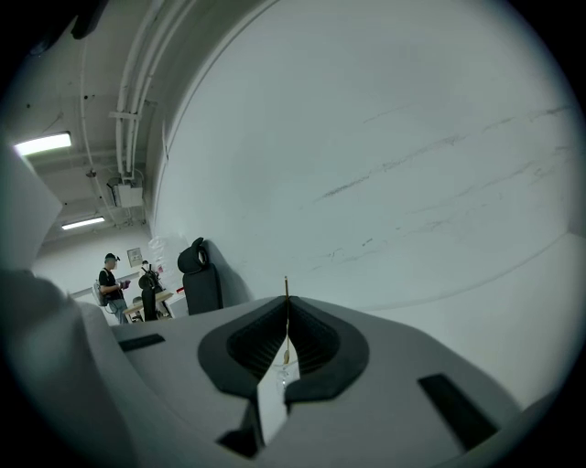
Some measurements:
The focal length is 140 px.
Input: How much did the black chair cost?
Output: The photo doesn't show what the black chair cost, so I can't tell.
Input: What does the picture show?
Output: A fisheye view over a gripper with dark jaws, facing a scuffed white wall, with people in the background at left and pipes and lights on the ceiling.
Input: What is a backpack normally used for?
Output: Carrying belongings on your back
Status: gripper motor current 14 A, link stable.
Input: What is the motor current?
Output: 14 A
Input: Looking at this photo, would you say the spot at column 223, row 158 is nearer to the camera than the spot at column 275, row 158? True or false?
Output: False
